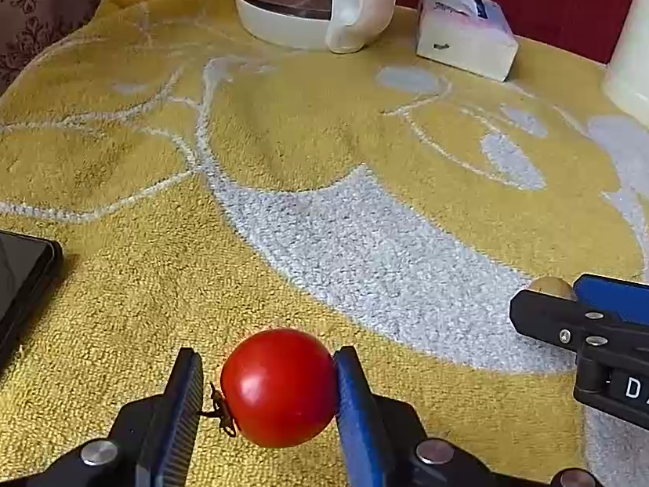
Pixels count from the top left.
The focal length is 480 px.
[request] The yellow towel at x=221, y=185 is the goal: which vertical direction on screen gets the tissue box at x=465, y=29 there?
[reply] down
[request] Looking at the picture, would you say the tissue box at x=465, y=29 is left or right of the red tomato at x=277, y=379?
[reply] right
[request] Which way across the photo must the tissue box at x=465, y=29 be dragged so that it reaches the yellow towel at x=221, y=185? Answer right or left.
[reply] left
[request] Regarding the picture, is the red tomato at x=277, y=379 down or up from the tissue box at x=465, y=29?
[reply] down
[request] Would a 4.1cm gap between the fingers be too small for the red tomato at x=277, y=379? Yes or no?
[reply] no
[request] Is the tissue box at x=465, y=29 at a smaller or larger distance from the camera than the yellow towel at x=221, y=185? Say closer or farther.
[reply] farther
